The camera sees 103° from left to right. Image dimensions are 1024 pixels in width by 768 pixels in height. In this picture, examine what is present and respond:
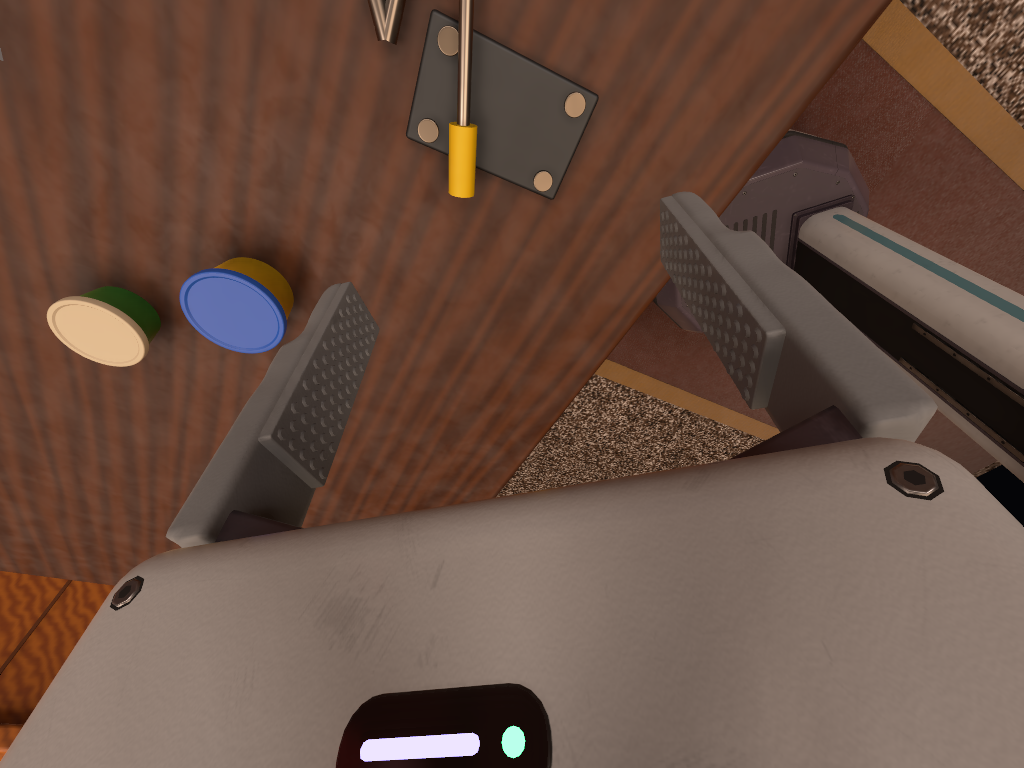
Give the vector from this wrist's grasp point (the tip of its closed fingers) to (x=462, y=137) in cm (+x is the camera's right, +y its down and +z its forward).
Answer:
(-4.2, -18.5, 22.9)

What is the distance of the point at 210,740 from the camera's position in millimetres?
40

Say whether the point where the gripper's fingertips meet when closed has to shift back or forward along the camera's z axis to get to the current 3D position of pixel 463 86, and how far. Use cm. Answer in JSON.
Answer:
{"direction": "forward", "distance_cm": 21.0}

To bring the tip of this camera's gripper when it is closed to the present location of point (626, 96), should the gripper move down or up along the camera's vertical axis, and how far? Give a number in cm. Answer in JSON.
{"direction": "up", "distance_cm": 23.1}

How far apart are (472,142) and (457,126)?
0.018 metres

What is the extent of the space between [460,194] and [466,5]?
138 mm

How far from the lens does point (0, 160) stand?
0.397 meters

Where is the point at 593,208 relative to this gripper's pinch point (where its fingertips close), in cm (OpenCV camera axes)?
(9.2, -15.4, 30.7)

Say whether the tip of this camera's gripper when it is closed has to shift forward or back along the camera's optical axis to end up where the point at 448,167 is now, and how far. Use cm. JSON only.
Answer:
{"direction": "forward", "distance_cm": 27.5}

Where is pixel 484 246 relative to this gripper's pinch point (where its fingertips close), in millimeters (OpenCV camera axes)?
(-29, -120, 330)

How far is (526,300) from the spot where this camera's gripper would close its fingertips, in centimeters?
38.5

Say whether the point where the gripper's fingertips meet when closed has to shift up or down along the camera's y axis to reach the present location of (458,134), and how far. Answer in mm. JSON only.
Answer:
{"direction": "up", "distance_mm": 187}

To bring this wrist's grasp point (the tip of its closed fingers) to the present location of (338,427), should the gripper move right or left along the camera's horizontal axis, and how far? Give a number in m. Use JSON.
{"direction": "left", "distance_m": 0.048}

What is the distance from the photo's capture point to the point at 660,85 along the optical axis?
1.239ft

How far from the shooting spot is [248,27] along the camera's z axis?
1.118 feet

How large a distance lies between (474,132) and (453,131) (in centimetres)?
1.9

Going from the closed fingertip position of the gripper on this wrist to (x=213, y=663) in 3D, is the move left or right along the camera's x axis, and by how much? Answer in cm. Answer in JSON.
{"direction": "left", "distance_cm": 3.0}

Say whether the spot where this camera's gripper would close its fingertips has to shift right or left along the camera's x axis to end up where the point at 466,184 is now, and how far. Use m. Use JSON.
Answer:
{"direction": "left", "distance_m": 0.042}

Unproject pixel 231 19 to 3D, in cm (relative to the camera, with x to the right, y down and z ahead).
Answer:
(-23.3, -30.2, 33.7)

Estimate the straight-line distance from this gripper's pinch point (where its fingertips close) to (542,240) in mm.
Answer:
354
